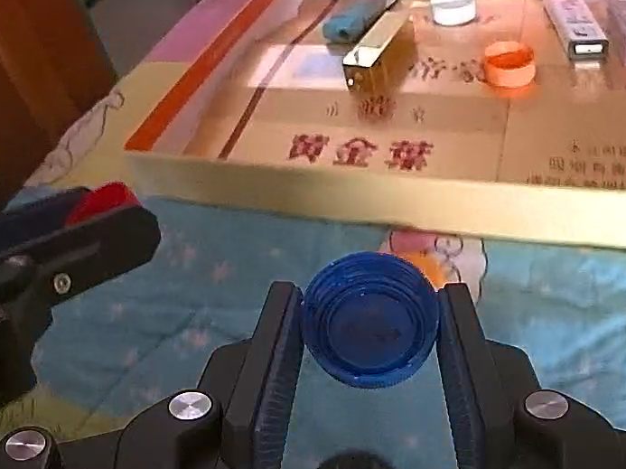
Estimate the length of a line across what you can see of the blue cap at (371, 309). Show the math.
Physical span ≈ 3.0 cm
Edges: (371, 252), (371, 387)
Span in pixels = 387 − 252 = 135 px
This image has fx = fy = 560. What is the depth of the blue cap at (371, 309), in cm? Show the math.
Depth = focal length × physical span ÷ span in pixels = 560 × 3.0 ÷ 135 = 12.4 cm
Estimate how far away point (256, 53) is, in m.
0.368
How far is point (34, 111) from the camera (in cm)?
33.6
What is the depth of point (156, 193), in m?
0.287
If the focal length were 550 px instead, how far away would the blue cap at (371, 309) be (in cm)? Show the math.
Depth = focal length × physical span ÷ span in pixels = 550 × 3.0 ÷ 135 = 12.2 cm
